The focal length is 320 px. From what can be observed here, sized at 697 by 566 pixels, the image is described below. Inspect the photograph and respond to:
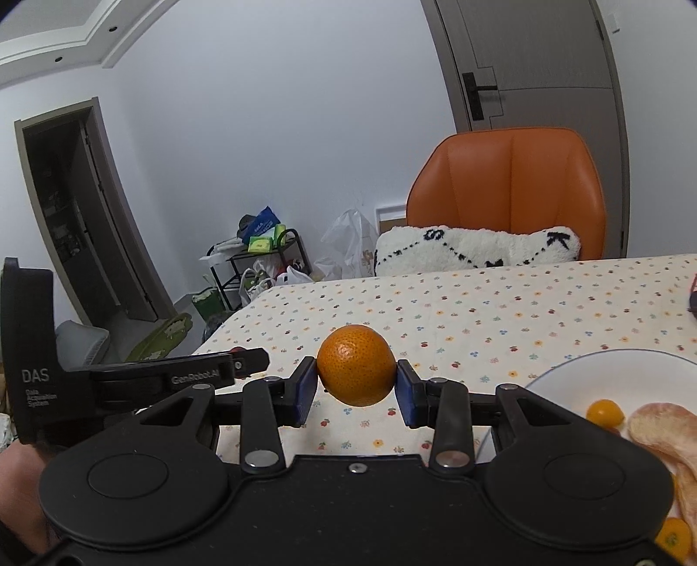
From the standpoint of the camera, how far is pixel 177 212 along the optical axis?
2202 mm

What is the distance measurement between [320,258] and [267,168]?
643mm

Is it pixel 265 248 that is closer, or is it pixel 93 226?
pixel 265 248

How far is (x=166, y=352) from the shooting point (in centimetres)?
197.6

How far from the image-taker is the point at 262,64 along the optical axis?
1461 millimetres

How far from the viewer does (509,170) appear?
0.647 m

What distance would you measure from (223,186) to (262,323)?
1833 mm

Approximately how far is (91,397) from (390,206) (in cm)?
166.5

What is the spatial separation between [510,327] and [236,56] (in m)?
2.022

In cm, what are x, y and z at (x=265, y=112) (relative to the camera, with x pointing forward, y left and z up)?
(161.3, 52.7, 99.8)

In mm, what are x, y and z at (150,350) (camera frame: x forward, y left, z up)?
(2060, 1567, -478)

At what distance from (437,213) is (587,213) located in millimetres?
358

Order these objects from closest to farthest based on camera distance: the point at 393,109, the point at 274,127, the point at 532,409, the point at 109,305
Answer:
the point at 532,409 < the point at 393,109 < the point at 274,127 < the point at 109,305

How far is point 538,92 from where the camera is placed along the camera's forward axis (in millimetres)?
1135

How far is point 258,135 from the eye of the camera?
1698 millimetres

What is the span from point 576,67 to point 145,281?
330.8 cm

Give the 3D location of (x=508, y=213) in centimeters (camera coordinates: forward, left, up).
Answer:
(67.8, -34.5, 17.1)

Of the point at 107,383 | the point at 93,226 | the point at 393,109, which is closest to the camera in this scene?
the point at 107,383

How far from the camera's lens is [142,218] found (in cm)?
221.1

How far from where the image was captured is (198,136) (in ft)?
5.950

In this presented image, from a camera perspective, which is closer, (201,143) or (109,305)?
(201,143)

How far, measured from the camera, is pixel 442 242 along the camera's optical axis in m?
0.676

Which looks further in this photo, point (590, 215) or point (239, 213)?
point (239, 213)
